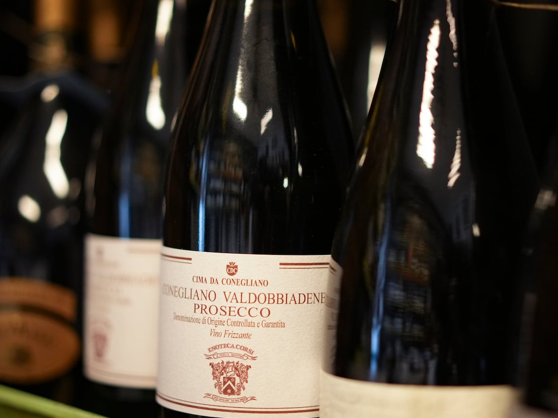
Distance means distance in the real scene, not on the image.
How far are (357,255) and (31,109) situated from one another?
0.54 meters

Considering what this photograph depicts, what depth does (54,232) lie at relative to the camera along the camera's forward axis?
2.69 ft

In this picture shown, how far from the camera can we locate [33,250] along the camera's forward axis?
81 cm

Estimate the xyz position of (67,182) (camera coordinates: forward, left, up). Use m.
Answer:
(0.85, 0.21, 0.03)

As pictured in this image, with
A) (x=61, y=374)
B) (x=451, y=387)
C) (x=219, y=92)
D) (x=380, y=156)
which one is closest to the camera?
(x=451, y=387)

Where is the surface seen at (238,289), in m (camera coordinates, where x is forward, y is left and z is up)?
(0.50, 0.02, -0.05)

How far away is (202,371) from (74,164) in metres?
0.41

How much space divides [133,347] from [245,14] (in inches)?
10.6

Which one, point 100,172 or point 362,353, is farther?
point 100,172

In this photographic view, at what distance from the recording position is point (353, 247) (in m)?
0.49

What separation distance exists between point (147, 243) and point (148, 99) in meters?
0.16

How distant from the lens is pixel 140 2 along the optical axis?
818mm

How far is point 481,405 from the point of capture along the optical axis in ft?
1.37

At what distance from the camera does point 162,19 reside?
0.77 metres

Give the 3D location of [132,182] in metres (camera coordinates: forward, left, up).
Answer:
(0.74, 0.13, 0.02)

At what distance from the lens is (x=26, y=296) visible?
0.79 m

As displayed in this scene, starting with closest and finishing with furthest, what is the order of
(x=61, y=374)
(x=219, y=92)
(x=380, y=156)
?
(x=380, y=156) → (x=219, y=92) → (x=61, y=374)

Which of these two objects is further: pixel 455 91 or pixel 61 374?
pixel 61 374

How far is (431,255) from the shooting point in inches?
18.0

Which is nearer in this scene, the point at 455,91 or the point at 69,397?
the point at 455,91

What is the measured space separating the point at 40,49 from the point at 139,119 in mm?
190

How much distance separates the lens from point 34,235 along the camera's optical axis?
2.68 feet

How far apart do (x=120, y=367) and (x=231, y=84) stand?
0.25 metres
